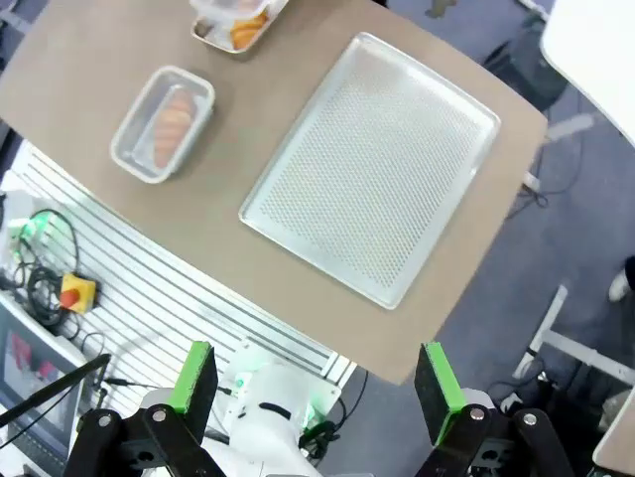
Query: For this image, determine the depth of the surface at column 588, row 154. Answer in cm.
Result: 145
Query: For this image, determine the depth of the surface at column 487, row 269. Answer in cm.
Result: 147
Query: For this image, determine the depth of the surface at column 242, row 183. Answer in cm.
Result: 59
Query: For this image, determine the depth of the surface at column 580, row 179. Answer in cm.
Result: 145
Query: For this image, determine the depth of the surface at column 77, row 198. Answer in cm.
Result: 73
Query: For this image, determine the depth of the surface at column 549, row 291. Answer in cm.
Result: 147
